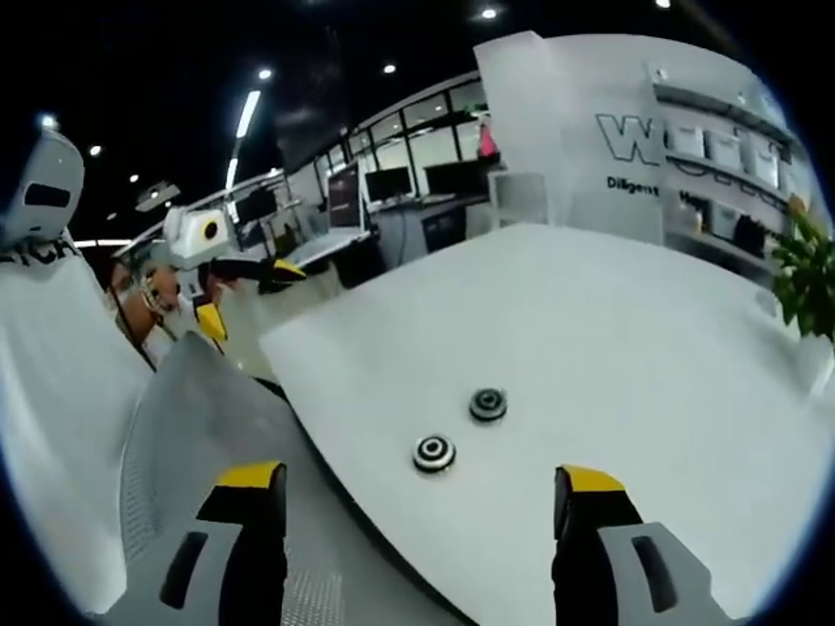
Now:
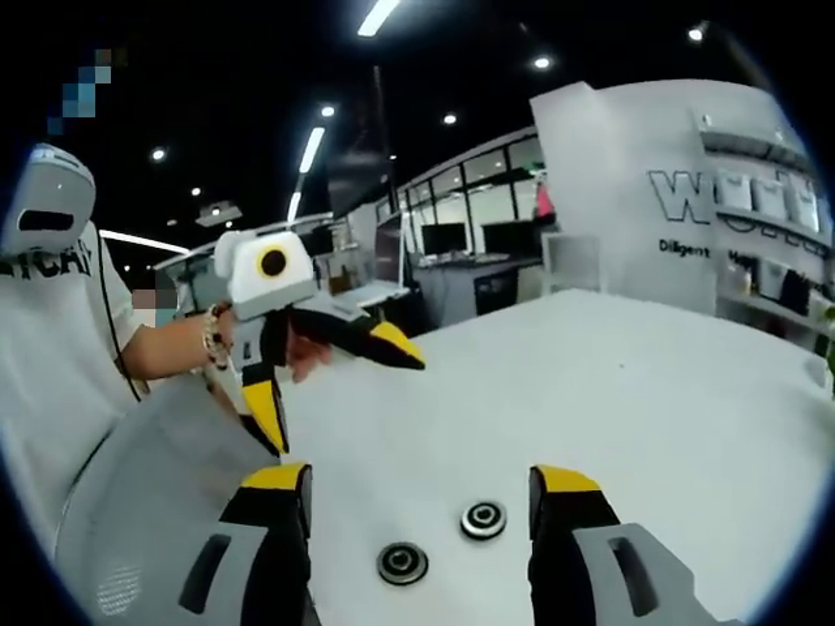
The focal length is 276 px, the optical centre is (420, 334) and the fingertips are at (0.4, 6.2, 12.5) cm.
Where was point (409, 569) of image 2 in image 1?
[440, 454]
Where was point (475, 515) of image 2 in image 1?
[481, 401]
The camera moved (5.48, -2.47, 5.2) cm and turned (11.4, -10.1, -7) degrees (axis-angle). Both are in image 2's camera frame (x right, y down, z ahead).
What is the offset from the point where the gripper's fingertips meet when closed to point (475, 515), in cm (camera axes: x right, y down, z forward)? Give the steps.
Match in image 1: (481, 401)
Lens distortion: too large to triangulate
Depth by eye ≈ 20.8 cm
Right of the camera ≈ 5.0 cm
Down from the camera ≈ 16.5 cm
Offset = (right, down, depth) − fingertips = (5.0, 16.5, 20.8) − (0.4, 6.2, 12.5) = (4.6, 10.3, 8.3) cm
Would closing now pinch that exact spot? no
